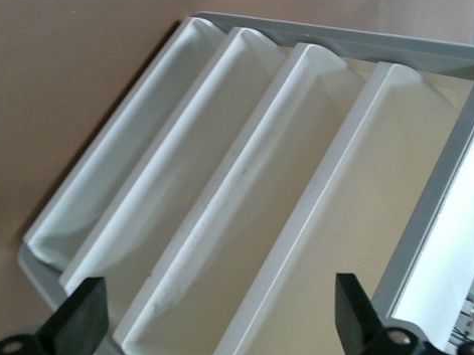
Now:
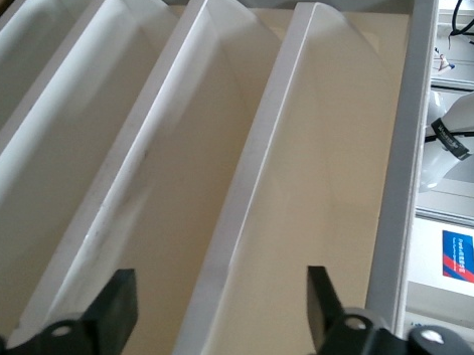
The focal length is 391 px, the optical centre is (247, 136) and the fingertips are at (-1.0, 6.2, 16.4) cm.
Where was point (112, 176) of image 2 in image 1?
[215, 189]
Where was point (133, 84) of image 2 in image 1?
[248, 105]
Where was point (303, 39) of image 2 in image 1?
[375, 97]
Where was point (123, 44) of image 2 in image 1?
[244, 73]
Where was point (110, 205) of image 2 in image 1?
[213, 207]
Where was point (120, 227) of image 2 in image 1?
[220, 220]
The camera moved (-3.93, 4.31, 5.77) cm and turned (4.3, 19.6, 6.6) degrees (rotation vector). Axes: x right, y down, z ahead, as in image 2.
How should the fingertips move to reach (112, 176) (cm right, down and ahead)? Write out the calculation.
Same point in image 1: (215, 189)
Lens distortion: small
Corrected for the turn = (215, 189) rotated by (-4.3, -19.6, -6.6) degrees = (79, 238)
Shift in y = 238 - 176 = 62 px
Pixels from centre = 238 - 136 = 102 px
Depth = (focal length * move down - pixels from centre * move ahead) / shift = (391 * 4.31 - 102 * 5.77) / 62 = (1685.21 - 588.54) / 62 = 1096.67 / 62 = 17.7 cm
Right of the camera = (x - centre x) * depth / focal length = (112 - 247) * 17.7 / 391 = -6.1 cm
Down from the camera = (y - centre y) * depth / focal length = (176 - 136) * 17.7 / 391 = 1.8 cm
Offset = (right, down, depth) - fingertips = (-6.1, 1.8, 17.7) - (-1.0, 6.2, 16.4) = (-5.1, -4.4, 1.3) cm
If I closed now, would that point be between the fingertips? no
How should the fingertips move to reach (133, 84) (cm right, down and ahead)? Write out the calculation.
Same point in image 1: (248, 105)
Lens distortion: small
Corrected for the turn = (248, 105) rotated by (-4.3, -19.6, -6.6) degrees = (107, 142)
Shift in y = 142 - 84 = 58 px
Pixels from centre = 142 - 136 = 6 px
Depth = (focal length * move down - pixels from centre * move ahead) / shift = (391 * 4.31 - 6 * 5.77) / 58 = (1685.21 - 34.62) / 58 = 1650.59 / 58 = 28.5 cm
Right of the camera = (x - centre x) * depth / focal length = (133 - 247) * 28.5 / 391 = -8.3 cm
Down from the camera = (y - centre y) * depth / focal length = (84 - 136) * 28.5 / 391 = -3.8 cm
Offset = (right, down, depth) - fingertips = (-8.3, -3.8, 28.5) - (-1.0, 6.2, 16.4) = (-7.3, -10.0, 12.1) cm
If I closed now, would that point be between the fingertips? no
